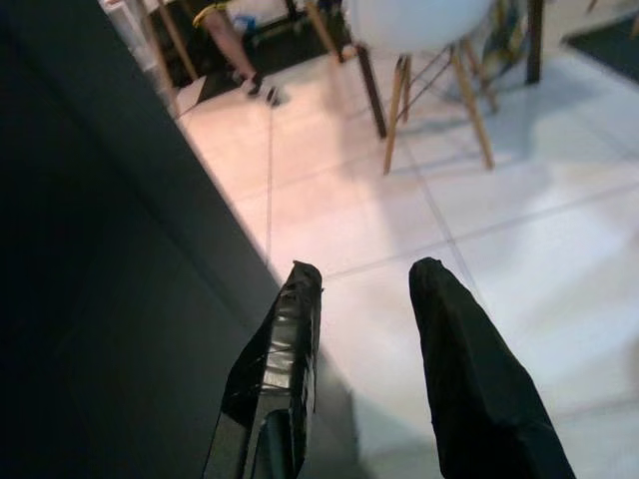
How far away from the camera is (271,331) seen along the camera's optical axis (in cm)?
7.5

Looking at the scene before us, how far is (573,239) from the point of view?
93.8cm

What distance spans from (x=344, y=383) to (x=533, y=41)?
1231 mm

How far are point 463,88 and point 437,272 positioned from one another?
115.0 cm

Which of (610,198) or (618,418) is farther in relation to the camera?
(610,198)

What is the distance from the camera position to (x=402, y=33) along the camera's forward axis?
39.44 inches

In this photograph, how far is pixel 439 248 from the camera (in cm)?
103.8

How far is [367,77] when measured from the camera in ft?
4.299

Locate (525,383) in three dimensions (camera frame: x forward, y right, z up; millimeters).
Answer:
(66, 33, -23)

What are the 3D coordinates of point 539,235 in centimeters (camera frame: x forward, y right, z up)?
(97.6, 51.6, 1.1)

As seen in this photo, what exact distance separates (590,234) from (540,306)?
232 mm

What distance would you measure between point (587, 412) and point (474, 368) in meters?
0.816

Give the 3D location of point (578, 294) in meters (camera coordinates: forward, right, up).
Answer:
(0.856, 0.536, -0.116)

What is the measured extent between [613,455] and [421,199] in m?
0.724

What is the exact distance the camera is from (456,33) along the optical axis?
3.268 feet

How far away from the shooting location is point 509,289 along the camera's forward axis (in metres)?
0.904

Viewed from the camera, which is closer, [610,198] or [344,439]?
[344,439]

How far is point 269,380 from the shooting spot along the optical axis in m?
0.066

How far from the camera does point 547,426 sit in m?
0.061

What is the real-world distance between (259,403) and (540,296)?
3.101 ft
